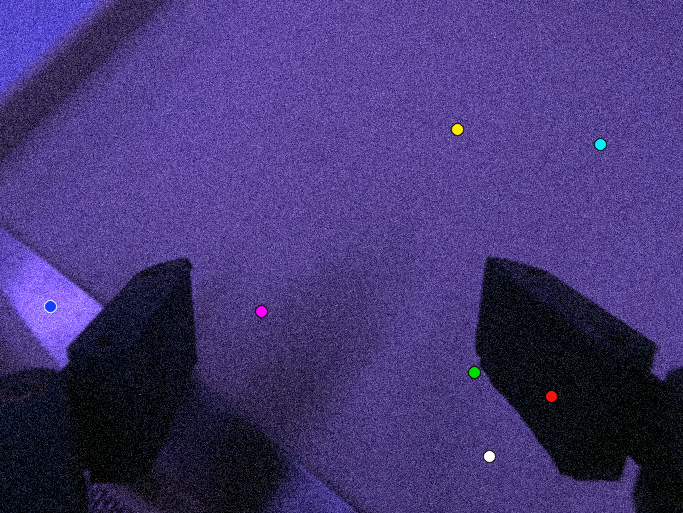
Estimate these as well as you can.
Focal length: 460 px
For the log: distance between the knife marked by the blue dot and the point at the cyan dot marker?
Roughly 177 mm.

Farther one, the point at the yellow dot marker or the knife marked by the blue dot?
The point at the yellow dot marker.

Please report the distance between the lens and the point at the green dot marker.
Roughly 140 mm.

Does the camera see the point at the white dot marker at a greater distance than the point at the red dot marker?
Yes.

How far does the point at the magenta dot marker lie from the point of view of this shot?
Roughly 125 mm.

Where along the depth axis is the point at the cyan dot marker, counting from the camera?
Roughly 164 mm.

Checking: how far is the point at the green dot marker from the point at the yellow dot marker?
Roughly 75 mm.

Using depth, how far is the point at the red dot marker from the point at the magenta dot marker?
Roughly 73 mm.

